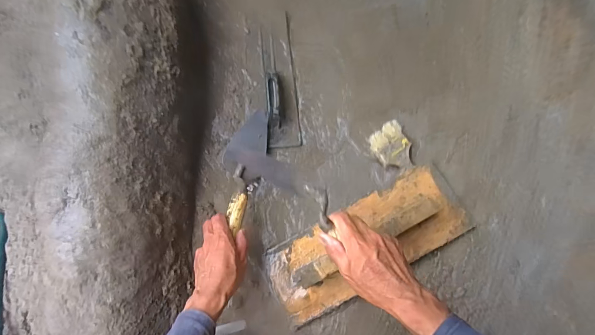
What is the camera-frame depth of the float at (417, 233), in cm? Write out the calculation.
Edges: (276, 297), (453, 193)
Physical span across the line of sight ≈ 39.0 cm
Span in pixels = √((453 − 276)² + (297 − 193)²) = 205 px
Focal length ≈ 330 px
Distance = focal length × physical span ÷ span in pixels = 330 × 39.0 ÷ 205 = 62.8 cm
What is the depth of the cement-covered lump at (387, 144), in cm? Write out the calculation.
Edges: (392, 119), (392, 167)
Physical span across the line of sight ≈ 9.9 cm
Span in pixels = 167 − 119 = 48 px
Distance = focal length × physical span ÷ span in pixels = 330 × 9.9 ÷ 48 = 68.1 cm
